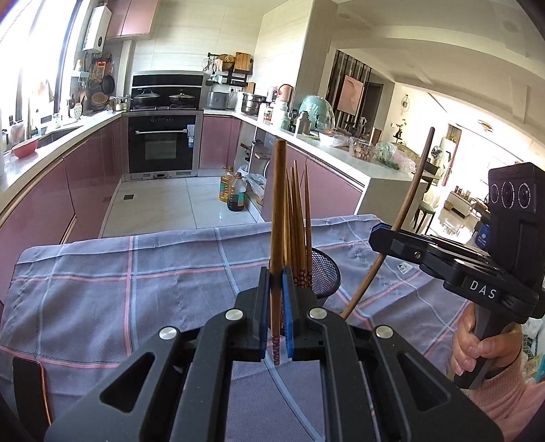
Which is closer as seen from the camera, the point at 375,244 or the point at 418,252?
the point at 418,252

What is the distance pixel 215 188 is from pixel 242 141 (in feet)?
1.909

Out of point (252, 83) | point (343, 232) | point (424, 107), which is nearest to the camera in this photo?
point (343, 232)

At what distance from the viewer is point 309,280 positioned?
11.01 inches

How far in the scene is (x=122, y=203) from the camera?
1662mm

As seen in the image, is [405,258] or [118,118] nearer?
[405,258]

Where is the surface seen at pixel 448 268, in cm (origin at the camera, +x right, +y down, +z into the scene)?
(10.7, 3.0, 9.6)

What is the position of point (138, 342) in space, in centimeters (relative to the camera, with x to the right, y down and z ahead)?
(-17.2, 15.6, 20.2)

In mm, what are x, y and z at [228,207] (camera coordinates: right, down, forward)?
(-403, -120, 1944)

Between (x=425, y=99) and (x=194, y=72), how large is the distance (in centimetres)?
516.3

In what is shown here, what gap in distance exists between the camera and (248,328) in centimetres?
7.7

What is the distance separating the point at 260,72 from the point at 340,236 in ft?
8.221

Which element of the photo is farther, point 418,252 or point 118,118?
point 118,118

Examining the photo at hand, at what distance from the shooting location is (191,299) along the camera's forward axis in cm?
28.5

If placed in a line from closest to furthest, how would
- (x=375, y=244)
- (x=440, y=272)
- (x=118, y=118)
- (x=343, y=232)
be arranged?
(x=440, y=272)
(x=375, y=244)
(x=343, y=232)
(x=118, y=118)

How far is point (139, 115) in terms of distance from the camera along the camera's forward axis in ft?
5.617

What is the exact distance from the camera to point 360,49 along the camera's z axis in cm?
259.5

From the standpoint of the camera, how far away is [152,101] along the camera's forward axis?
183.1 centimetres

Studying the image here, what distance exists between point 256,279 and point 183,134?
2.198 m

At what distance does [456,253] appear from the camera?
136mm

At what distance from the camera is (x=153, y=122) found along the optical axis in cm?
182.4

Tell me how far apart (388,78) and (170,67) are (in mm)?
4180

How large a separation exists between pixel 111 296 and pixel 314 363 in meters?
0.306
